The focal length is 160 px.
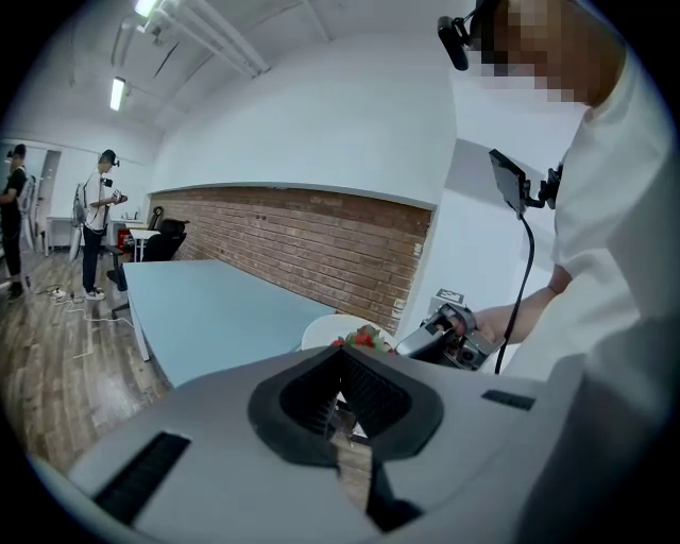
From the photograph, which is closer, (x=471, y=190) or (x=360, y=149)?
(x=471, y=190)

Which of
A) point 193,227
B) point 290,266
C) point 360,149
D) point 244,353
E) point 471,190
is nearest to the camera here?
point 244,353

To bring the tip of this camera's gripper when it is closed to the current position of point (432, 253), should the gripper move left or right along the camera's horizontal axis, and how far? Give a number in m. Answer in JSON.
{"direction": "right", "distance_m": 0.366}

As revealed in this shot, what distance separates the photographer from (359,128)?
682 mm

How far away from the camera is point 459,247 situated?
0.554 metres

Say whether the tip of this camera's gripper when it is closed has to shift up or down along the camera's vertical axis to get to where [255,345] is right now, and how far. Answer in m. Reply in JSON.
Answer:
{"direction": "down", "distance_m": 0.190}

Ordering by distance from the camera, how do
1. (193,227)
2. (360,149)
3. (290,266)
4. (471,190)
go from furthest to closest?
(193,227), (290,266), (360,149), (471,190)

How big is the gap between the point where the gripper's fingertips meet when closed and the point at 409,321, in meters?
0.632

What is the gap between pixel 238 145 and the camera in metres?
0.963

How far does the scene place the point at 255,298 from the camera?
30.45 inches

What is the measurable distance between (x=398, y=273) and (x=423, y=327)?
24.96 inches

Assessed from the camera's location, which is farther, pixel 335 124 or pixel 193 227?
pixel 193 227

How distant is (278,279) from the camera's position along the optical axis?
1049 mm

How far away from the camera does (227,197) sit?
1197 mm

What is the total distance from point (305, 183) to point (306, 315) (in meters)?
0.692

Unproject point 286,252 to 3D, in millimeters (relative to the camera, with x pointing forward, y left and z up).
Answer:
(1019, 354, 112)

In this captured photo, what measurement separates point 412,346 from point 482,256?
1.947 feet

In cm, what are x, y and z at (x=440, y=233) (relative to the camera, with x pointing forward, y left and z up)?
(58.1, -40.5, 14.6)

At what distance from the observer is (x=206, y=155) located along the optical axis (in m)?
1.124

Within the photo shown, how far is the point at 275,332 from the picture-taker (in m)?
0.551

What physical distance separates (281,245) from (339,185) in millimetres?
551

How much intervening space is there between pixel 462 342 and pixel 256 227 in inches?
50.24

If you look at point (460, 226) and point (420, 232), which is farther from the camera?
point (420, 232)

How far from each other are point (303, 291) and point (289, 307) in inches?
8.74

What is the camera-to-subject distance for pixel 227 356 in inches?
14.33

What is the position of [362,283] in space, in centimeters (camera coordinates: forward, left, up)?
(88.1, -12.5, -7.7)

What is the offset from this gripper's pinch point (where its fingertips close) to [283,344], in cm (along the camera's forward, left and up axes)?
(38.5, 20.0, -20.1)
